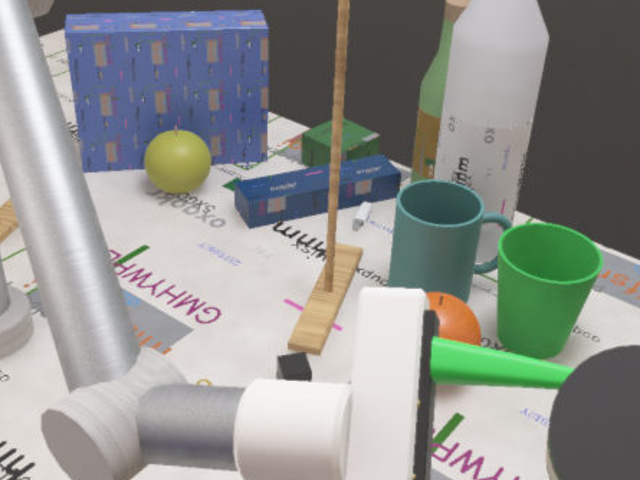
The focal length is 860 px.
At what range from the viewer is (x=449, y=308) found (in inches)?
27.79

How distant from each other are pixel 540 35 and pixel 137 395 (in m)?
0.505

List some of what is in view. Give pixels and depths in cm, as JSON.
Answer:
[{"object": "mug", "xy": [437, 245], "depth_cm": 76.0}, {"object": "block", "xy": [294, 368], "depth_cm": 70.8}, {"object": "box", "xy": [168, 84], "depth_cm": 95.4}]

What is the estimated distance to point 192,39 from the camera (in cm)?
92.9

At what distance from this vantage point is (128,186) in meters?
0.977

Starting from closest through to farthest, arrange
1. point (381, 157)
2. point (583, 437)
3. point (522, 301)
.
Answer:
point (583, 437), point (522, 301), point (381, 157)

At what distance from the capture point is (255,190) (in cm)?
91.6

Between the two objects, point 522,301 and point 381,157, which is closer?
point 522,301

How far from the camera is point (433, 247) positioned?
0.763 meters

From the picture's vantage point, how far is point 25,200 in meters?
0.471

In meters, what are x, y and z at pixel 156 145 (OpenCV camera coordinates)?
(-0.176, -0.102, 0.934)

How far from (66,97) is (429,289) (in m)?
0.616

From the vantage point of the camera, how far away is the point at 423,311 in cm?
42.2

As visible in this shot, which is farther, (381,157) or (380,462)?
(381,157)

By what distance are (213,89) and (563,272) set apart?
438mm

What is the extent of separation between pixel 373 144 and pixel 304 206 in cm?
14.0

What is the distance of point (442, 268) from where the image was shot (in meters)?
0.775

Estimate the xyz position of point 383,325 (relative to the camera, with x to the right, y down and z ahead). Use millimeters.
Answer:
(31, 42, 422)
